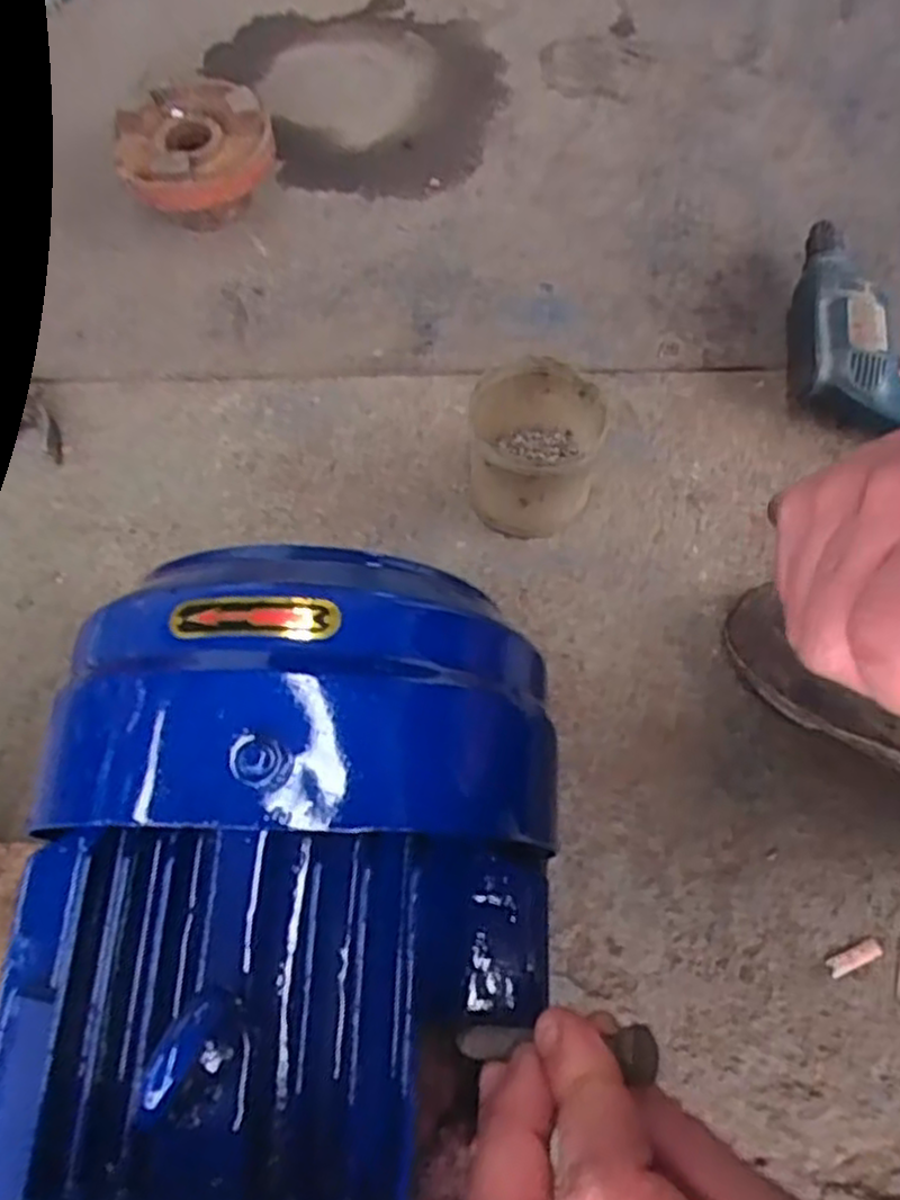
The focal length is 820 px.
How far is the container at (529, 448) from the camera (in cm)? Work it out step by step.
Opposite edges: (538, 358), (538, 539)
Actual size ≈ 14.9 cm
Apparent size = 539 − 358 = 181 px
Distance from the camera = focal length × actual size ÷ apparent size = 820 × 14.9 ÷ 181 = 67.5 cm
